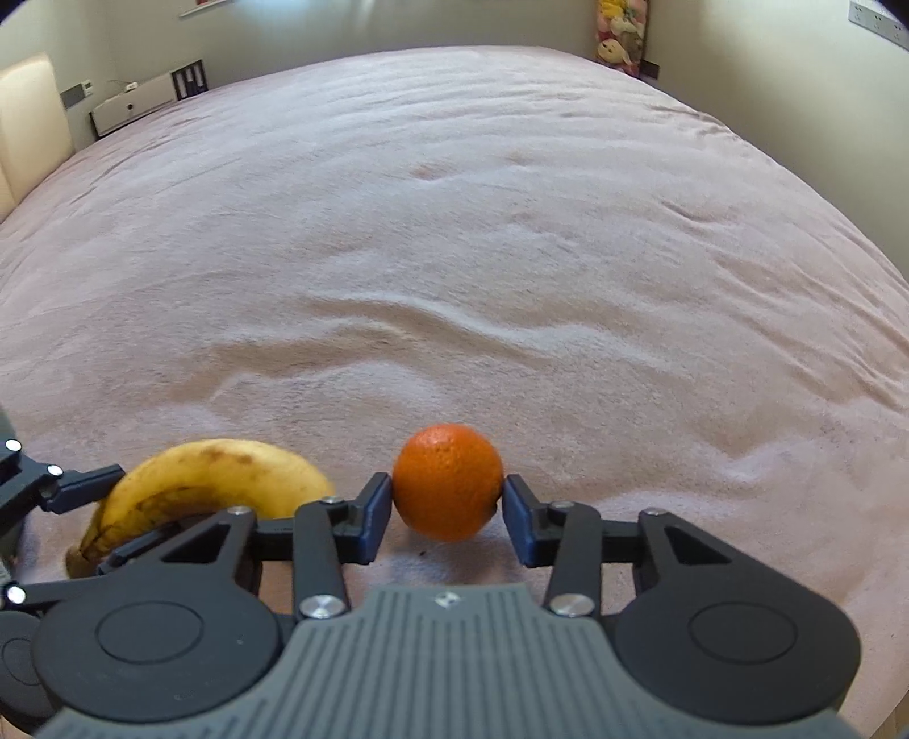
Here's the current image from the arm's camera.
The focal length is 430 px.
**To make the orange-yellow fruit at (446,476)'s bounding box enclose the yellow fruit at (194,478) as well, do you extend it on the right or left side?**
Left.

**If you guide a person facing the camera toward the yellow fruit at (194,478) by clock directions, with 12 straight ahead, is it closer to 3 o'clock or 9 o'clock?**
3 o'clock.

